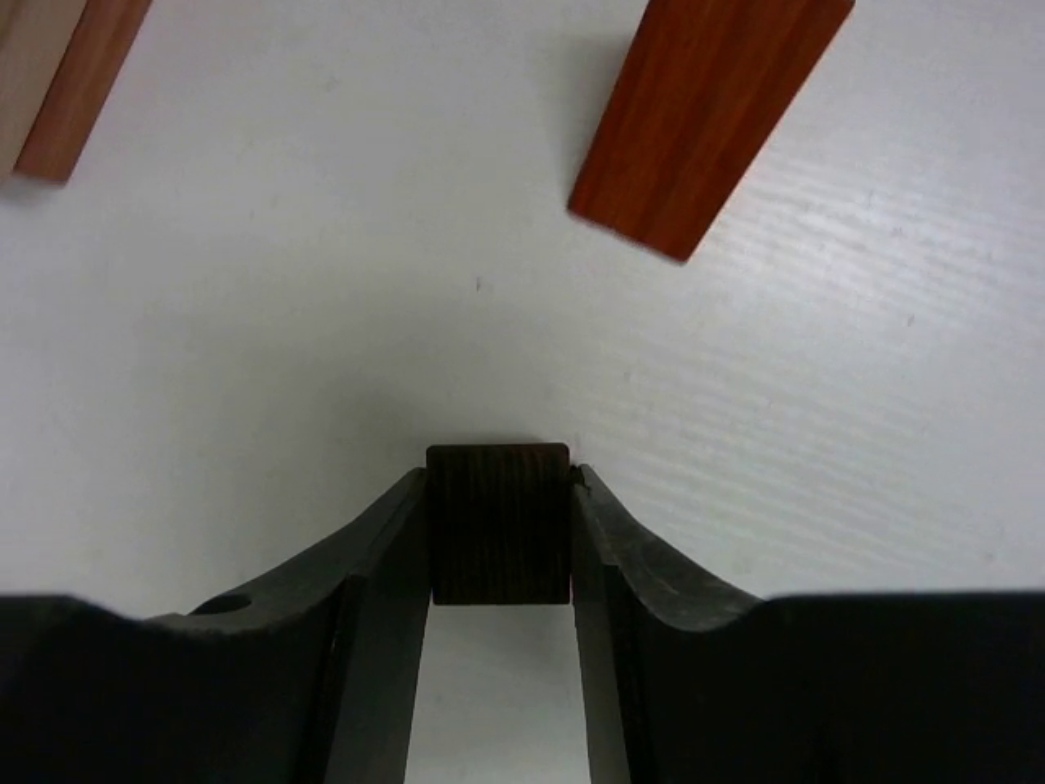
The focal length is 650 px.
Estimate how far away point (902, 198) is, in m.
0.139
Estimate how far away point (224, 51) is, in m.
0.139
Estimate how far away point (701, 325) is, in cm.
14.5
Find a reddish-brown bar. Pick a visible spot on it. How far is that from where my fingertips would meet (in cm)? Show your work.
Where the fingertips would meet: pixel (502, 480), depth ≈ 14.9 cm
Reddish-brown bar: pixel (711, 115), depth ≈ 11.6 cm
Ahead = object depth - fingertip depth = 11.6 - 14.9 = -3.3 cm
Right of the fingertips ≈ 3.9 cm
Down from the fingertips ≈ -7.0 cm
Straight-line distance = √(ahead² + right² + down²) = √((-3.3)² + 3.9² + (-7.0)²) = 8.7 cm
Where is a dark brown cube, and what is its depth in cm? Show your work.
Position in the image: (498, 531)
Edge pixels: (498, 445), (498, 605)
Span in the image = 605 - 445 = 160 px
Actual span ≈ 3.5 cm
Depth = focal length × actual span / span in the image = 650 × 3.5 / 160 = 14.2 cm
